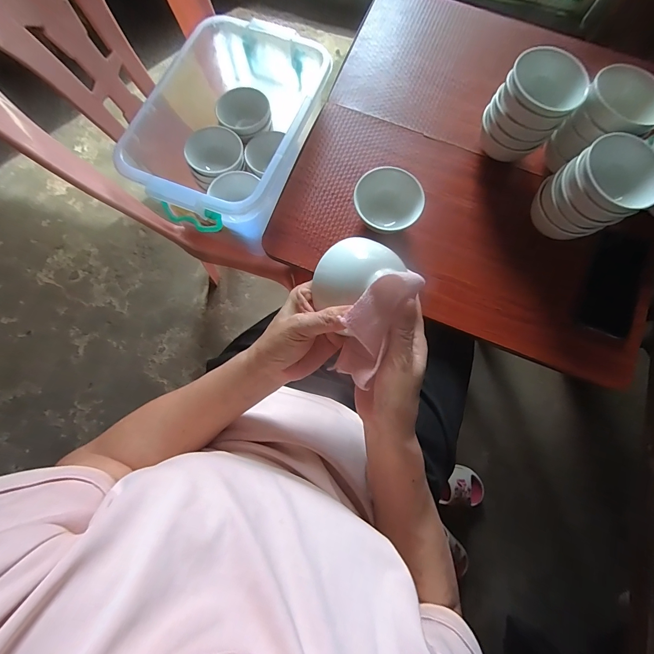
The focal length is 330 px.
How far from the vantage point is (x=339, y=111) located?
0.54m

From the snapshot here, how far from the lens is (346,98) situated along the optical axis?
0.54m

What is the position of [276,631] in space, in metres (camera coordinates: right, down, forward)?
(-0.029, 0.177, 0.191)

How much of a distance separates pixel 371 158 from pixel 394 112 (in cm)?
9.5

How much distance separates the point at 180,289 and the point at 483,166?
2.881 ft

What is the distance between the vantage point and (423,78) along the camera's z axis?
0.55 meters

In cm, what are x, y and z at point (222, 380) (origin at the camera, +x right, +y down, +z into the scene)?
(-10.3, 5.3, 32.0)

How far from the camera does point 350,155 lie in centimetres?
52.7

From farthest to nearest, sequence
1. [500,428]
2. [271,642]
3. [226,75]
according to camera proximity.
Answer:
[500,428] > [226,75] > [271,642]

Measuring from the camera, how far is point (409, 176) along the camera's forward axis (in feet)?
1.49

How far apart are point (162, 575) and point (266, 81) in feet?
2.34

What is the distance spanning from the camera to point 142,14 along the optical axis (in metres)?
1.15

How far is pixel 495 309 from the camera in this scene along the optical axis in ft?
1.57

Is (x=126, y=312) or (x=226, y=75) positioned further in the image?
(x=126, y=312)

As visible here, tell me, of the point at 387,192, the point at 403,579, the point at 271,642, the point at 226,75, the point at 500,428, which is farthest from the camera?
the point at 500,428

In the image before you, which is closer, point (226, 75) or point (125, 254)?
point (226, 75)

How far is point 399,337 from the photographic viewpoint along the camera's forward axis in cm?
28.2

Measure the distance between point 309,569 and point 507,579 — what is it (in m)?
0.96

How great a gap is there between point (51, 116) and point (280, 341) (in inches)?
54.27

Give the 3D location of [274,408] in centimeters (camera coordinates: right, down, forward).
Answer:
(-6.2, 9.7, 38.9)

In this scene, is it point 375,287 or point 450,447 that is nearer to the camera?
point 375,287

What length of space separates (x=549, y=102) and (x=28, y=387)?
1406mm

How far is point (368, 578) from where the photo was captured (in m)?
0.24
